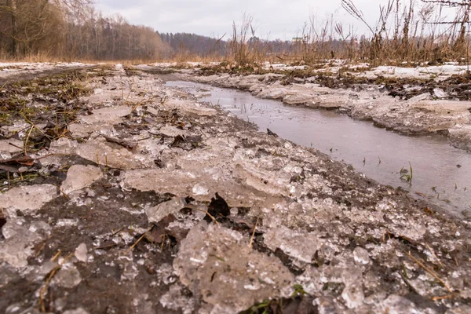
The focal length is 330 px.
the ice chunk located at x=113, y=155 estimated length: 0.189 meters
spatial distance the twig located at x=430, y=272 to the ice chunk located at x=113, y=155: 0.680 meters
